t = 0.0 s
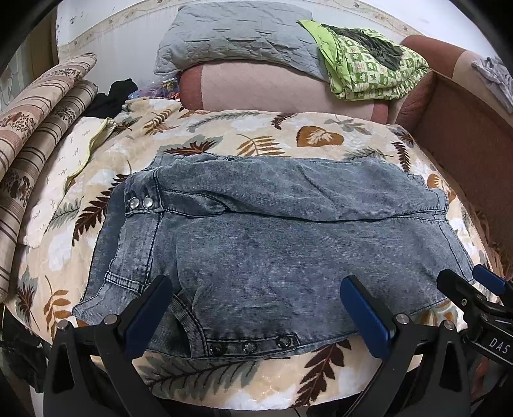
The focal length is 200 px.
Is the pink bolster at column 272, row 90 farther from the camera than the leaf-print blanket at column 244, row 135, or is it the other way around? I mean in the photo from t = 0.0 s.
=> The pink bolster.
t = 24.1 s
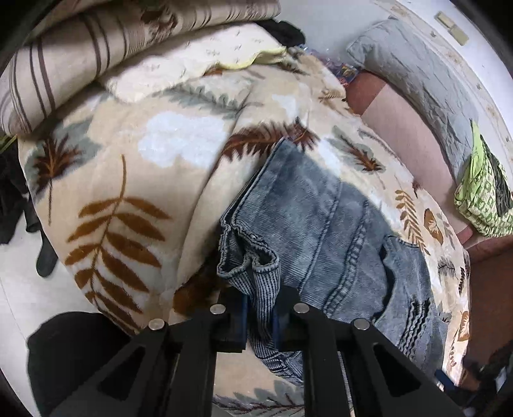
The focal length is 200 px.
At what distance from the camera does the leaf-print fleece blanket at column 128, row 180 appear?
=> 13.8 centimetres.
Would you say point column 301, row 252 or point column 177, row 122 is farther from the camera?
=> Point column 177, row 122.
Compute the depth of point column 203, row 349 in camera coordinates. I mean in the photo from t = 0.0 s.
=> 15.0 centimetres.
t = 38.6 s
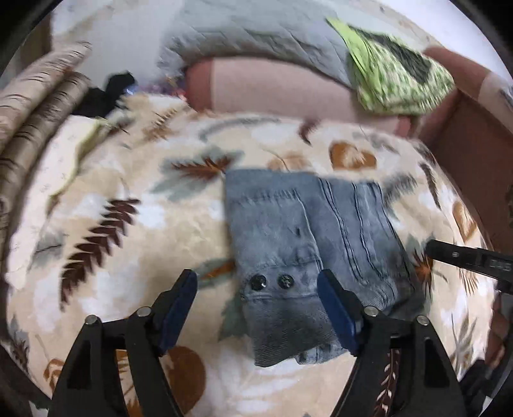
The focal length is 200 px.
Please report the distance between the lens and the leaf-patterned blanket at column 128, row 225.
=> 22.7 centimetres.
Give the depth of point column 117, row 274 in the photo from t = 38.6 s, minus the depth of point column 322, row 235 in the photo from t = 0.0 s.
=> -7.6 centimetres.
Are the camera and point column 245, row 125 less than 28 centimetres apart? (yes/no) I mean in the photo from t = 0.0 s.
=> No.
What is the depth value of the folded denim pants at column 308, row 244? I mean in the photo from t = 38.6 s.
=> 18.0 centimetres.
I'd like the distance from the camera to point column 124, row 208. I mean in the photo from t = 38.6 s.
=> 24.1 centimetres.
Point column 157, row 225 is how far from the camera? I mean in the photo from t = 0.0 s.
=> 23.5 centimetres.
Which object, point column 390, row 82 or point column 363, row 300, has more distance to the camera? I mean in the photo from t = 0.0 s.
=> Point column 390, row 82.
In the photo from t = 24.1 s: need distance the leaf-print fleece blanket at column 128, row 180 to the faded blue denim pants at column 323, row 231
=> 16.5 centimetres.
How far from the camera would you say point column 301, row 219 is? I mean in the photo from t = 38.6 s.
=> 19.5 centimetres.
